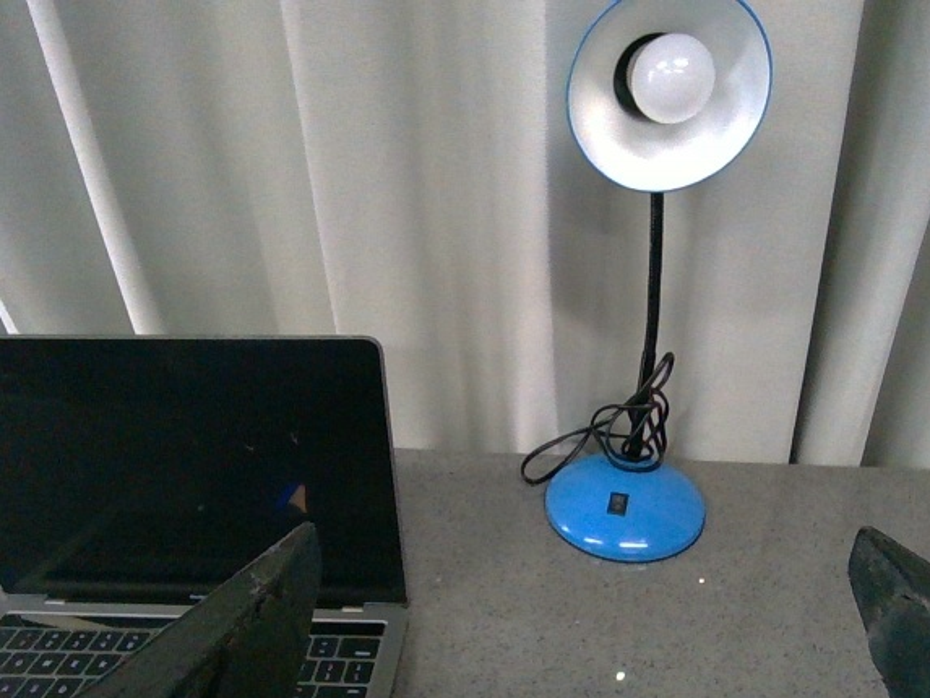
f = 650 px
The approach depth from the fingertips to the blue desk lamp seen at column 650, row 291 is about 403 millimeters.
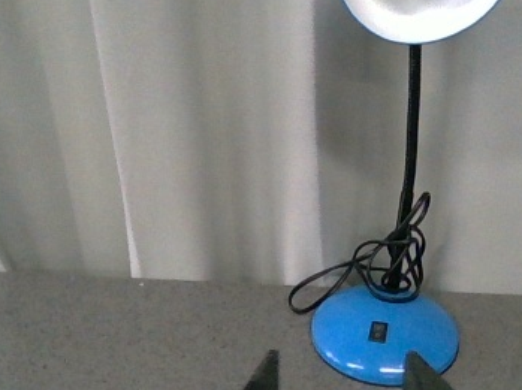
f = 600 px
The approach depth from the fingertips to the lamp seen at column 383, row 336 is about 327 millimeters.
